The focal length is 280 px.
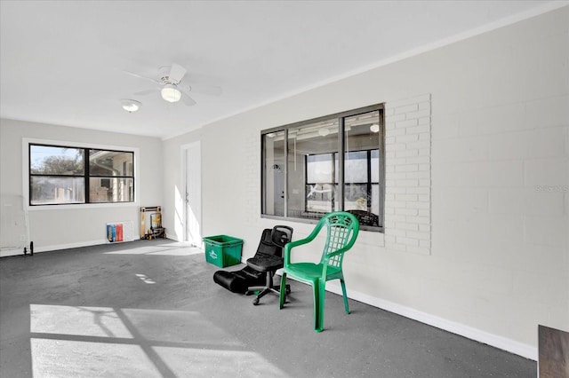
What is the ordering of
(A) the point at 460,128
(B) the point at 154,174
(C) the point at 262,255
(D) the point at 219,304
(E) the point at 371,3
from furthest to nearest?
(B) the point at 154,174, (C) the point at 262,255, (D) the point at 219,304, (A) the point at 460,128, (E) the point at 371,3

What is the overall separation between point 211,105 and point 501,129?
3.77 m

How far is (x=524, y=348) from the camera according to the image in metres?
2.12

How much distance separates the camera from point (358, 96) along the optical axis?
10.3 feet

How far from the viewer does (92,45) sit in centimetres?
257

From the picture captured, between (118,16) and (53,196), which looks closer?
(118,16)

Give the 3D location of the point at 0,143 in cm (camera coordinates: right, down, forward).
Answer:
(-517, -83, 511)

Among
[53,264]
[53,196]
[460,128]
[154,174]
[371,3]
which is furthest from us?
[154,174]

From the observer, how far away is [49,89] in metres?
3.70

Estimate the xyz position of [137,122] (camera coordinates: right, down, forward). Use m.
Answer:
(-2.91, -1.33, 5.55)

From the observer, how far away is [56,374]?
6.37ft

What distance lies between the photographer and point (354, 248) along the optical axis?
3160mm

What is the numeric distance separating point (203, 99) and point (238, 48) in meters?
1.74

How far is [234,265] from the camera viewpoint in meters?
4.61

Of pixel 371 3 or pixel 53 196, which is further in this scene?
pixel 53 196

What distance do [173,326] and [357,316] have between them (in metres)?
1.76

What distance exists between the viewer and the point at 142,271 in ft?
14.0

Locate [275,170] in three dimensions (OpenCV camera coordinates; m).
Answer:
(-0.14, -0.28, 4.34)

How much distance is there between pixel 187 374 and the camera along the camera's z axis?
1.95m

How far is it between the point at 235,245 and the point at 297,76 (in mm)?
2752

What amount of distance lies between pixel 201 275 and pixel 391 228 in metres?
2.74

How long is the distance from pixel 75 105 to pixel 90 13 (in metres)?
2.94

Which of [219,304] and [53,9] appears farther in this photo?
[219,304]
